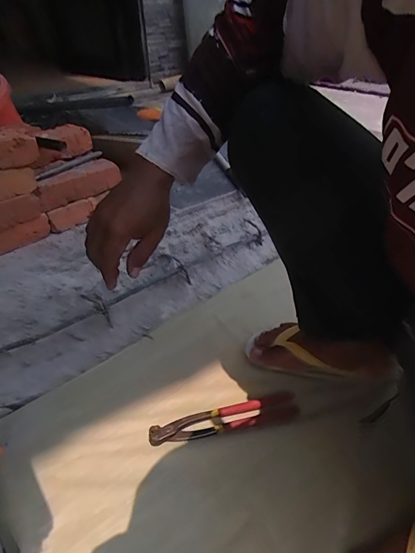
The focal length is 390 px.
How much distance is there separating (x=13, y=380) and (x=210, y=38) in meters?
0.584

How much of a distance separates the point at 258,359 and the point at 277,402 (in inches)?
3.11

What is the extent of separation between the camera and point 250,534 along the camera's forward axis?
17.82 inches

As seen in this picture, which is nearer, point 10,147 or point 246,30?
point 246,30

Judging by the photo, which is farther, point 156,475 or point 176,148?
point 156,475

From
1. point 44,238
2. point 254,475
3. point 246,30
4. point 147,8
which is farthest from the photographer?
point 147,8

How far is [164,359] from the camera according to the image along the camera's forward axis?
0.701 metres

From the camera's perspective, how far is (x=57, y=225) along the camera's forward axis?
786 mm

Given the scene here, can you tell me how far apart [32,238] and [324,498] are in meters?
0.667

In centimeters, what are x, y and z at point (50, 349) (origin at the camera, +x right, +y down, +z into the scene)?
(-27.7, 12.9, 68.1)

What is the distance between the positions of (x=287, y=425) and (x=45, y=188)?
609 millimetres

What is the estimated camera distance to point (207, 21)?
2.494 meters

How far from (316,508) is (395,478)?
0.340 ft

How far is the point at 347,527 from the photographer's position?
446 millimetres

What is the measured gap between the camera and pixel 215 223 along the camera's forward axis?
3.043 feet

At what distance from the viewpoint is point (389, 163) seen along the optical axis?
310 millimetres

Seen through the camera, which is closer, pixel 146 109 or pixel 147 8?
pixel 146 109

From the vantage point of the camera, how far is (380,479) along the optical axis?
47.3 centimetres

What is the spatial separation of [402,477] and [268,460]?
0.532 feet

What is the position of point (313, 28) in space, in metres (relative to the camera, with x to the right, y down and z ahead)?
(0.094, -0.221, 0.344)

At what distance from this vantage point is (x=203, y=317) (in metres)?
0.791

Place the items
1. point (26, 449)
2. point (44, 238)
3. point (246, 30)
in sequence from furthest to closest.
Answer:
point (44, 238)
point (26, 449)
point (246, 30)

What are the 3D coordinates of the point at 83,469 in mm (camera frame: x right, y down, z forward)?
(-171, 267, 532)
